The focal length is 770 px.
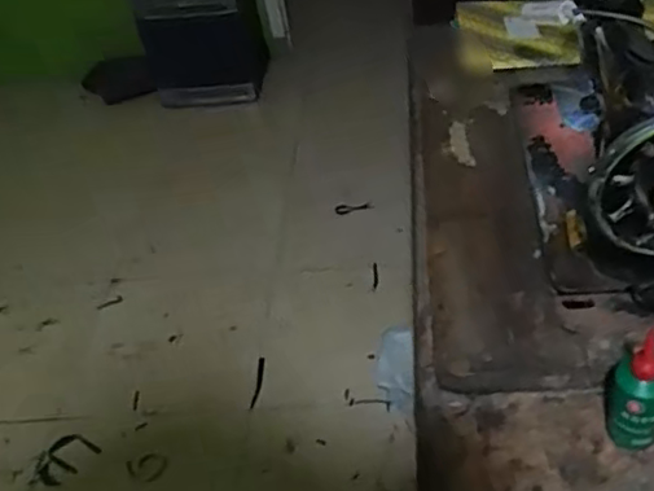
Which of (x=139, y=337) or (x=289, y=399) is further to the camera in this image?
(x=139, y=337)

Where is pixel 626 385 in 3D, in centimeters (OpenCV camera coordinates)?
(22.3, 10.5, 55.9)

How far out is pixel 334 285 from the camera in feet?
5.79

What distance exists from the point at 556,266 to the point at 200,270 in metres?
1.24

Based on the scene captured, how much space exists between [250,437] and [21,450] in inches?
17.37

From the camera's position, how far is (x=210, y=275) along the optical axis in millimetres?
1833

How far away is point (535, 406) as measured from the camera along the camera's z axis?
0.64 metres

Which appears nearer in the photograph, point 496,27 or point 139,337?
point 496,27

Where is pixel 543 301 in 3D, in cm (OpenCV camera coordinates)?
(19.9, 5.1, 69.3)

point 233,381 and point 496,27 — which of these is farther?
point 233,381

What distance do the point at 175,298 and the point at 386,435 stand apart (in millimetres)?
612

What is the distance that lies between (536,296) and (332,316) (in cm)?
99.2

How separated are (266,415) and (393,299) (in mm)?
351

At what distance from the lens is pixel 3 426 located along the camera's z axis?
62.63 inches

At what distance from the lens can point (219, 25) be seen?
230.1cm

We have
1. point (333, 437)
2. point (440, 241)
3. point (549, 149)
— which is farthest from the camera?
point (333, 437)

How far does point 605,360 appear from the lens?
638 mm

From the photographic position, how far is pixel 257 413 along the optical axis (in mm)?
1571

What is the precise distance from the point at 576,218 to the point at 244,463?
3.173 ft

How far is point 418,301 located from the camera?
74.5cm

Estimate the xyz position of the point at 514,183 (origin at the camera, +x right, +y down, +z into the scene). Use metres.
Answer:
(0.222, -0.073, 0.891)

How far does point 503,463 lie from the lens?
609 millimetres

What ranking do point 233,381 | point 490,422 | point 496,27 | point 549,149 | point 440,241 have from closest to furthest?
point 490,422 < point 440,241 < point 549,149 < point 496,27 < point 233,381
